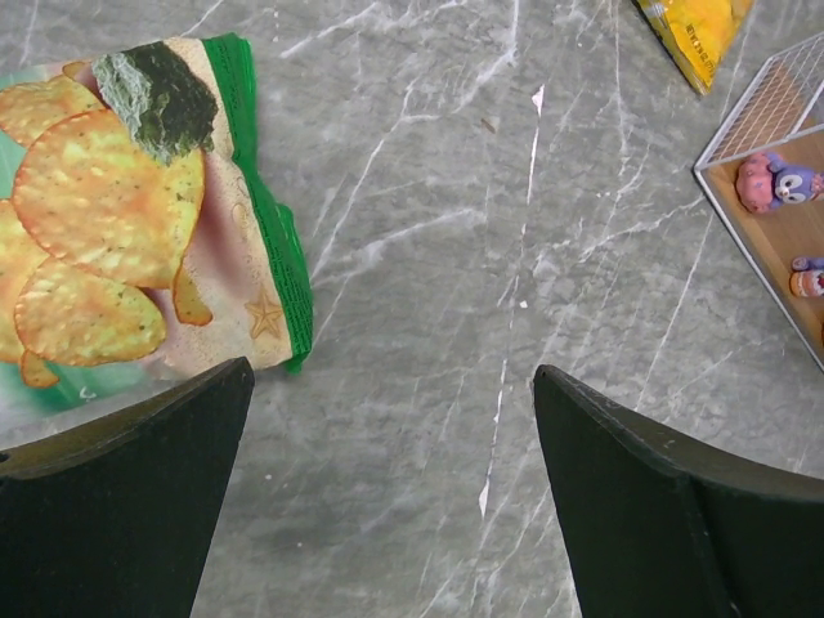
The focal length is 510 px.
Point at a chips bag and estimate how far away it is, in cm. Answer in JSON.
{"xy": [152, 264], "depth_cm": 18.7}
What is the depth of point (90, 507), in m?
0.076
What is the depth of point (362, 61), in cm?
32.8
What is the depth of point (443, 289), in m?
0.343
